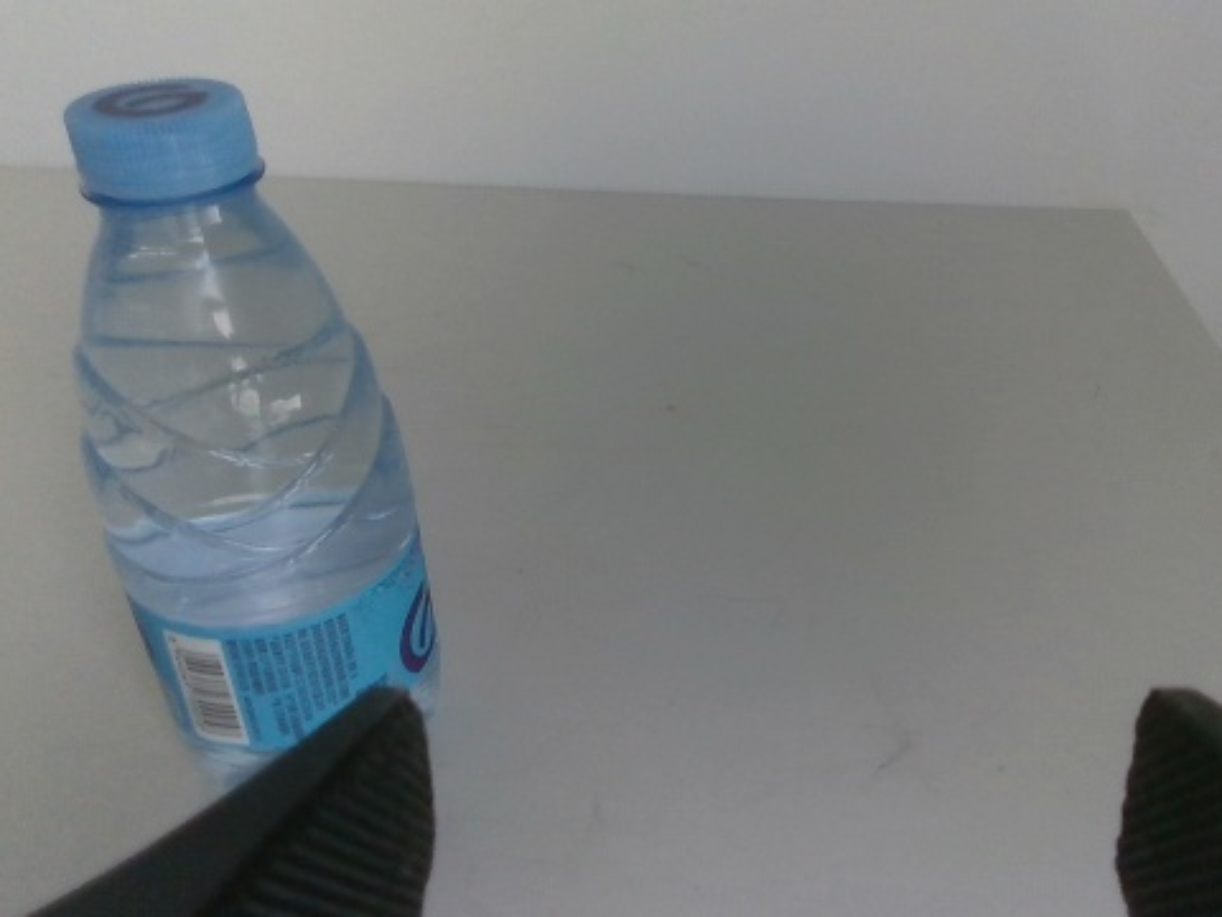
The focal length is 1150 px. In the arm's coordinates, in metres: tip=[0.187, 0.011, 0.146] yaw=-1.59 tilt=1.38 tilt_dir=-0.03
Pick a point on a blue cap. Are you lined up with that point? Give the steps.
Blue cap: at (159, 133)
Spot straight below the gripper: below the image
Gap right in the image ≈ -0.107 m
Gap up in the image ≈ 0.117 m
Image right, in the arm's axes = (cos(yaw), sin(yaw)) = (cos(-1.59), sin(-1.59)) = (-0.019, -1.000)
Image up, in the arm's axes = (-sin(yaw), cos(yaw)) = (1.000, -0.019)
Move = gap right × image right + gap up × image up = -0.107 × (-0.019, -1.000) + 0.117 × (1.000, -0.019) = (0.119, 0.105) m
New position = tip + move = (0.187, 0.011) + (0.119, 0.105) = (0.306, 0.116) m
Distance to move = √(0.119² + 0.105²) = 0.159 m
Lined up (within 0.02 m)? 0.159 ≥ 0.02, so no
